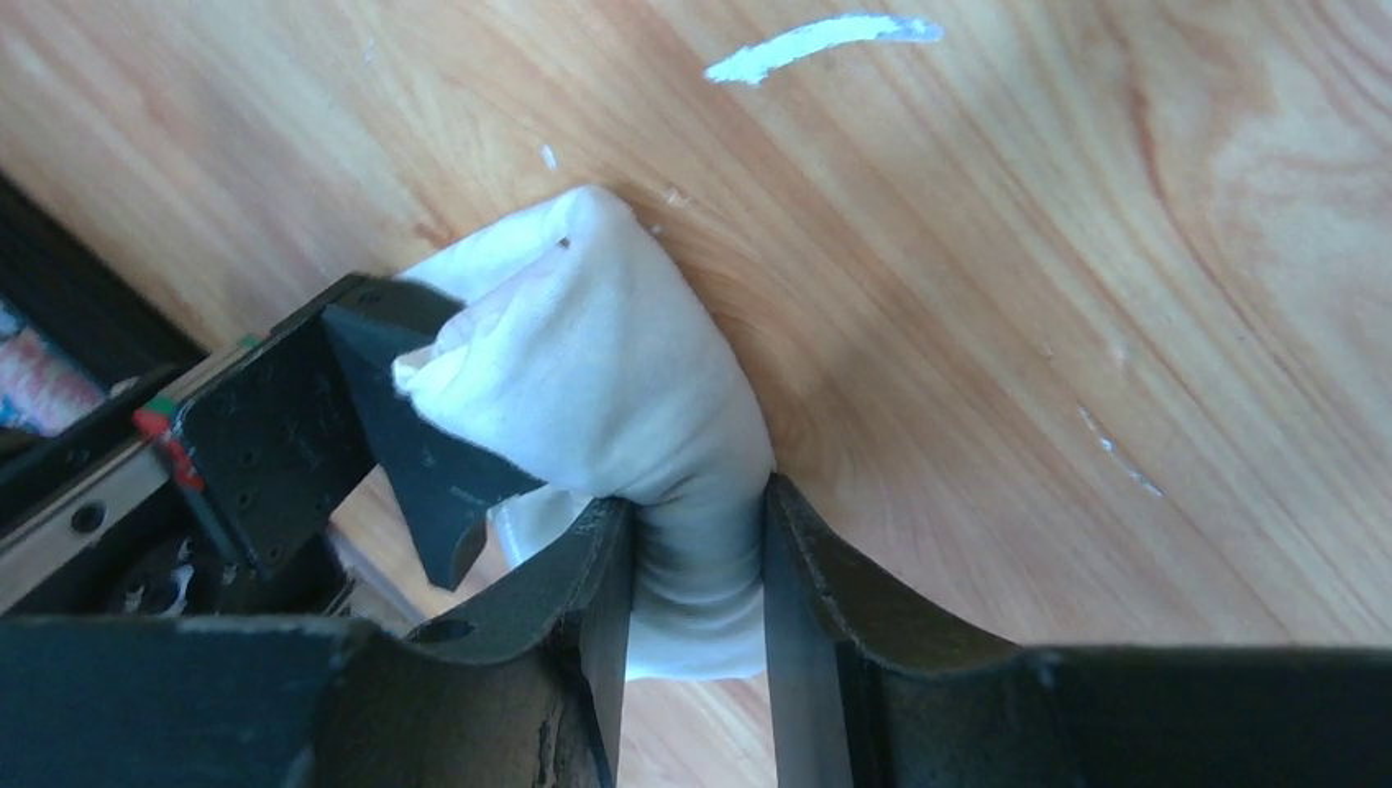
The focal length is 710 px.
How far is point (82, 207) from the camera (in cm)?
26.4
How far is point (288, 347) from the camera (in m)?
0.153
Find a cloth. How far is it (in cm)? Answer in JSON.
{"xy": [576, 373], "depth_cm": 12.3}
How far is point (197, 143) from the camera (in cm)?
19.5
